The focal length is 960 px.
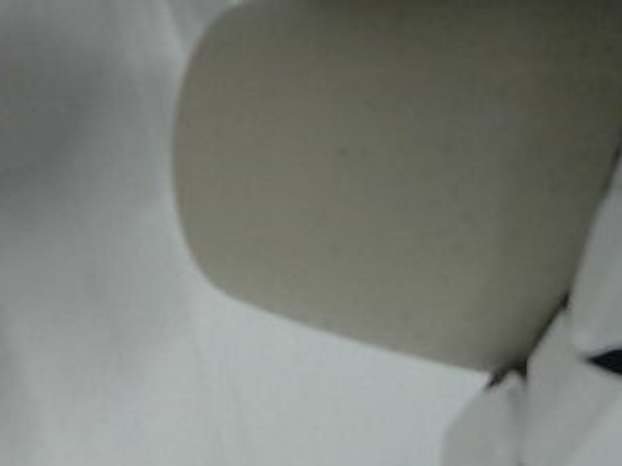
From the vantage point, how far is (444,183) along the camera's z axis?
0.113m

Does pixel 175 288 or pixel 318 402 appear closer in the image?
pixel 175 288

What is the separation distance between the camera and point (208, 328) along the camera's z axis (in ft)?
0.904

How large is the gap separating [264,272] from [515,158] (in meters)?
0.041

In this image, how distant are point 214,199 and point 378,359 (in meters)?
0.284

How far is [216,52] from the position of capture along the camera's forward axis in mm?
137

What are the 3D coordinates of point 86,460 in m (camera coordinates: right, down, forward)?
(-0.050, 0.051, 0.230)

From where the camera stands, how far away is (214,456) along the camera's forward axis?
285 millimetres

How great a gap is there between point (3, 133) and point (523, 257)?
12.3cm

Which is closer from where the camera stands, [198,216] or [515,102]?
[515,102]

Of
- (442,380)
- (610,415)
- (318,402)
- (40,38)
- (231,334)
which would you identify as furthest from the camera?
(442,380)

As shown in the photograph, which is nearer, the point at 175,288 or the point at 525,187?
the point at 525,187

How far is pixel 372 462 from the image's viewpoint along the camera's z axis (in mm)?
409

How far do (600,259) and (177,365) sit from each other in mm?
186

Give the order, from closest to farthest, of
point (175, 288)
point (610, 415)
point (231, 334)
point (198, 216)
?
point (610, 415) < point (198, 216) < point (175, 288) < point (231, 334)

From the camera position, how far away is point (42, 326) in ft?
0.698

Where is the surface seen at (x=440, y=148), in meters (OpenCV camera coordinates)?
(0.015, -0.010, 0.113)

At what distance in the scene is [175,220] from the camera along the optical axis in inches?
10.05

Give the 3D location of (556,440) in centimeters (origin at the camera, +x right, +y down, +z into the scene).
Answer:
(2.6, 2.2, 10.2)

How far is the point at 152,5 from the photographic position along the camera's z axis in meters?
0.239

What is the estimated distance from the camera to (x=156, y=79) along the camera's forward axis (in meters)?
0.243

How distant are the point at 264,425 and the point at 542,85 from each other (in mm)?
223

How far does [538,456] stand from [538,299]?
1.8 centimetres
